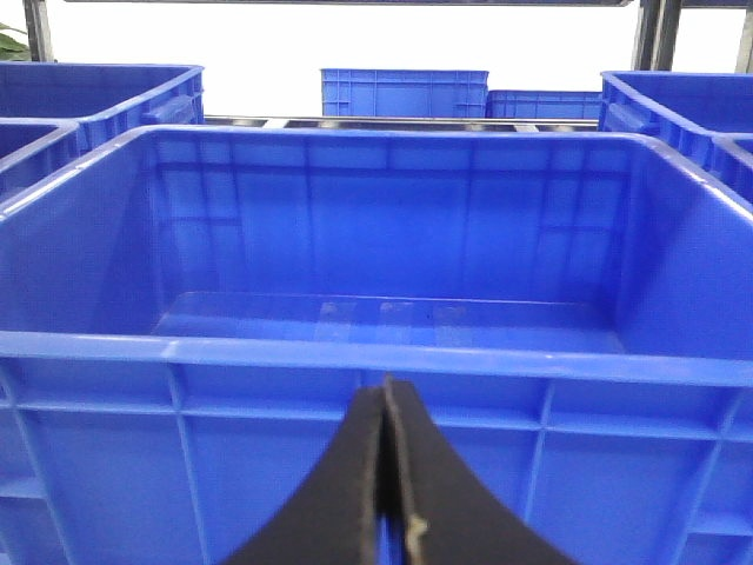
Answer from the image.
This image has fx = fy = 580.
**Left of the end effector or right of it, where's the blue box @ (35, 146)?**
left

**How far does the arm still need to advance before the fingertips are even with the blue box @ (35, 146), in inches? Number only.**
13.6

